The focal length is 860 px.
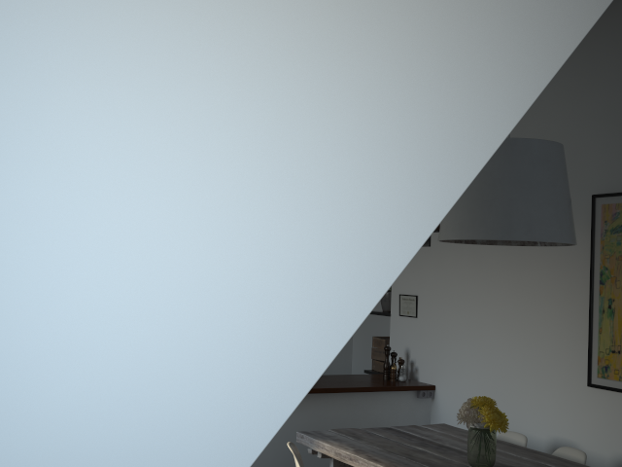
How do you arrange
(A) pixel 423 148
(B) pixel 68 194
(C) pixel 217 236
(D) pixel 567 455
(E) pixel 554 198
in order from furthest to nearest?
(D) pixel 567 455 → (E) pixel 554 198 → (A) pixel 423 148 → (C) pixel 217 236 → (B) pixel 68 194

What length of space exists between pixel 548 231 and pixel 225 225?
3.31 meters

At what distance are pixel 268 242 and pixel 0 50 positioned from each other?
17.0 inches

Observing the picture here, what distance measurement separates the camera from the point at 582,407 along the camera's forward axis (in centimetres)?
544

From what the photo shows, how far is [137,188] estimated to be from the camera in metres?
1.12

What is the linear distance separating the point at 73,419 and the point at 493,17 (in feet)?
2.94

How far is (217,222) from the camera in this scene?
1.17 m

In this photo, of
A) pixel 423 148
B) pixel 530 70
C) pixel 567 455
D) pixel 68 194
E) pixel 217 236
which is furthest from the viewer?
pixel 567 455

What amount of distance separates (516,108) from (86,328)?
779mm

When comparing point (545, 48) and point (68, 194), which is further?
point (545, 48)

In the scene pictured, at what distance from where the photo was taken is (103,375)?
3.59 ft

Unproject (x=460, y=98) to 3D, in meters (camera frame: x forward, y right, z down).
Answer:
(1.37, 0.23, -0.21)

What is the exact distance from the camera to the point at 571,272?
5.58 metres

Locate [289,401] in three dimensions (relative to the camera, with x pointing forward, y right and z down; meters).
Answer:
(1.22, -0.03, 0.24)

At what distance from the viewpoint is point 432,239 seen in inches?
272

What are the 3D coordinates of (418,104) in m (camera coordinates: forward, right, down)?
(1.33, 0.16, -0.20)

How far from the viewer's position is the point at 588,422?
5.39 metres

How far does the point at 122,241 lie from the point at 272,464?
208 inches

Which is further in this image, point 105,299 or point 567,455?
point 567,455

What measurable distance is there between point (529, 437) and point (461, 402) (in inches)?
29.1

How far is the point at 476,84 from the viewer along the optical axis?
1.39m

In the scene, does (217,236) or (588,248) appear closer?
(217,236)

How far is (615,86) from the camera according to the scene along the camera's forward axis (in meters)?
5.36
